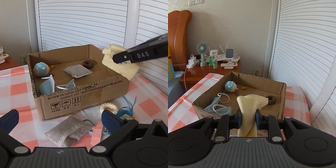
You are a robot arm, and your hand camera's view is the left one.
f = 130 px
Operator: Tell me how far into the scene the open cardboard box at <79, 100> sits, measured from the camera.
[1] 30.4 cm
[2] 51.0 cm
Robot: 1
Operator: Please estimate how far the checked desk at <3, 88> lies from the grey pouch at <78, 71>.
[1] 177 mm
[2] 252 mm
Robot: 2
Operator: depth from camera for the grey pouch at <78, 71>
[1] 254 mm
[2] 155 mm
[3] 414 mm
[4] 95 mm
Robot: 3
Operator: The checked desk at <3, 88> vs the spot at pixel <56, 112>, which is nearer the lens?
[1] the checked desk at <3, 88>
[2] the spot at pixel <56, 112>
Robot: 2
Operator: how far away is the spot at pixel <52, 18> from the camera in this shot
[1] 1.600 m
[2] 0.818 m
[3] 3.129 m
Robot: 2
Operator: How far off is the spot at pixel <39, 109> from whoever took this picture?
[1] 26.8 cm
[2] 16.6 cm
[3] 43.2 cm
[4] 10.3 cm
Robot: 1
